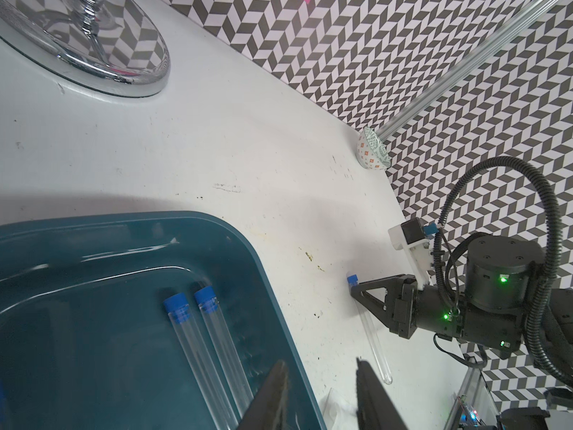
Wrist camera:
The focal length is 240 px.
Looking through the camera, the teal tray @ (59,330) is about 6.0 inches away.
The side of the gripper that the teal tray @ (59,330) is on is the left.
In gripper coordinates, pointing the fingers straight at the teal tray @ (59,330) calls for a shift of 6.2 inches left and 1.4 inches down.
